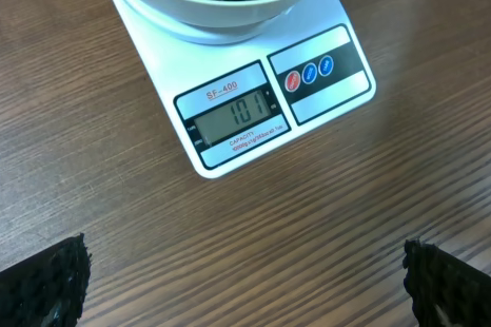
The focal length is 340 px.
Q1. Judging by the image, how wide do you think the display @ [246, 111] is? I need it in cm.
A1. 2.0cm

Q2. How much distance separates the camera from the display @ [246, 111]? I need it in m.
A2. 0.241m

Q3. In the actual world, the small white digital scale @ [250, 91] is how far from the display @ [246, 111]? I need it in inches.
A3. 0.6in

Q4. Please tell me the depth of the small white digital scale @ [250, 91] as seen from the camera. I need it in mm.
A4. 242mm

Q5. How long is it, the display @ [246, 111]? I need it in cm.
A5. 5.0cm

